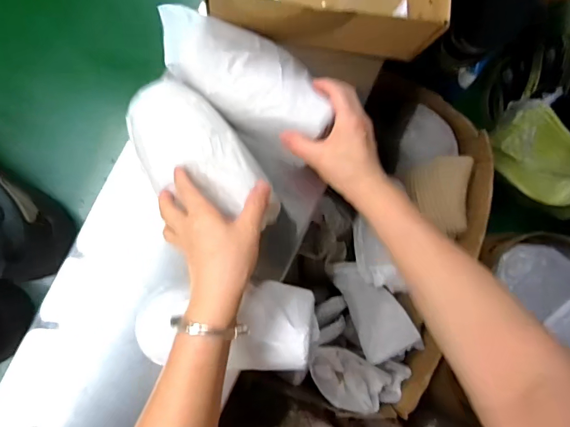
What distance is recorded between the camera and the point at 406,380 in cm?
79.8

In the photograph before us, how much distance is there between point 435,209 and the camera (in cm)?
77.0

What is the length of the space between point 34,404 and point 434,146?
2.599ft

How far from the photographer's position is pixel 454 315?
340mm

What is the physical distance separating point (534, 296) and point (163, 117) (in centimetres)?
78.9

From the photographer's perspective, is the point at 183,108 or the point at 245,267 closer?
the point at 245,267

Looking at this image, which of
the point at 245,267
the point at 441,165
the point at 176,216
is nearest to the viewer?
the point at 245,267

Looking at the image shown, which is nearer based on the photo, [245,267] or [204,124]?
[245,267]

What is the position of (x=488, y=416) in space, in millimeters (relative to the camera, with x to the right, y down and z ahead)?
(155, 154, 311)

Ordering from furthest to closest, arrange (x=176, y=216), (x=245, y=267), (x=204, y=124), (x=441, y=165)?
(x=441, y=165) → (x=204, y=124) → (x=176, y=216) → (x=245, y=267)

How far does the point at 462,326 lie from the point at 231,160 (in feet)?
0.86

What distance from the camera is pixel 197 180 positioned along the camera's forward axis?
421 mm

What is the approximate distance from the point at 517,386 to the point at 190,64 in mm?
430

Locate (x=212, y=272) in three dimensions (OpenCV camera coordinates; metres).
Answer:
(-0.061, 0.050, 0.345)

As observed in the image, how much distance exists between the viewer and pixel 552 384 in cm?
28.5

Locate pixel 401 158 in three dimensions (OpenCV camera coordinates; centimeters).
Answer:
(24.0, -11.3, 84.7)

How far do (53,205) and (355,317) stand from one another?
505 mm

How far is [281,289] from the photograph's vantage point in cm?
47.9

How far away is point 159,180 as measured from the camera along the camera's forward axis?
0.45m

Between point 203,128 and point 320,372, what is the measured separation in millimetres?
508

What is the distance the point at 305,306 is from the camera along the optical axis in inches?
17.96

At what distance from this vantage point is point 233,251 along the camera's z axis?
35.1cm

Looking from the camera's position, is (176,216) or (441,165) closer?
(176,216)
